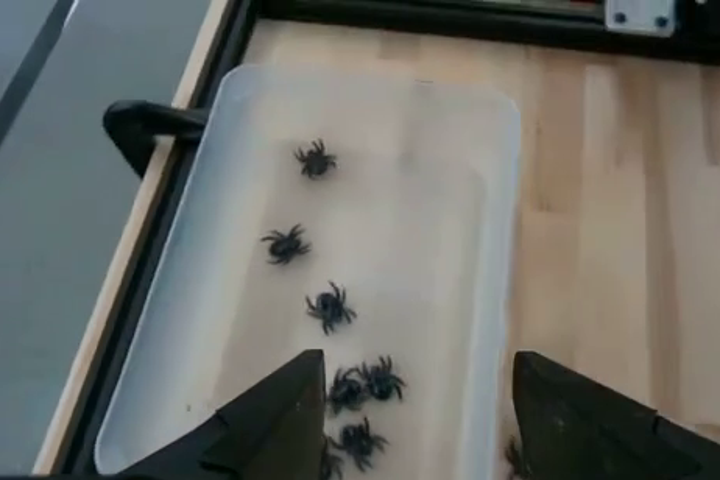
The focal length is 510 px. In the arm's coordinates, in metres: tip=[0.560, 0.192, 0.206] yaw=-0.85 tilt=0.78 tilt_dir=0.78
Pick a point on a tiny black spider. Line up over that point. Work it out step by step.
Tiny black spider: pixel (348, 396)
Going straight down, the gripper lands at: (413, 461)
Gap right in the image ~ -0.038 m
Gap up in the image ~ 0.036 m
Image right, in the arm's axes = (cos(yaw), sin(yaw)) = (cos(-0.85), sin(-0.85)) = (0.660, -0.751)
Image up, in the arm's axes = (-sin(yaw), cos(yaw)) = (0.751, 0.660)
Move = gap right * image right + gap up * image up = -0.038 * (0.660, -0.751) + 0.036 * (0.751, 0.660) = (0.002, 0.052) m
Target = tip + move = (0.560, 0.192) + (0.002, 0.052) = (0.562, 0.244) m
Length of the move = sqrt(0.002**2 + 0.052**2) = 0.052 m
Already lined up (within 0.02 m)? 0.052 >= 0.02, so no
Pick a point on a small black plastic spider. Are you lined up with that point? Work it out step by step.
Small black plastic spider: pixel (331, 310)
Going straight down, the gripper lands at: (413, 461)
Gap right in the image ~ -0.050 m
Gap up in the image ~ 0.090 m
Image right, in the arm's axes = (cos(yaw), sin(yaw)) = (cos(-0.85), sin(-0.85)) = (0.660, -0.751)
Image up, in the arm's axes = (-sin(yaw), cos(yaw)) = (0.751, 0.660)
Move = gap right * image right + gap up * image up = -0.050 * (0.660, -0.751) + 0.090 * (0.751, 0.660) = (0.035, 0.097) m
Target = tip + move = (0.560, 0.192) + (0.035, 0.097) = (0.595, 0.289) m
Length of the move = sqrt(0.035**2 + 0.097**2) = 0.103 m
Lined up (within 0.02 m)? 0.103 >= 0.02, so no
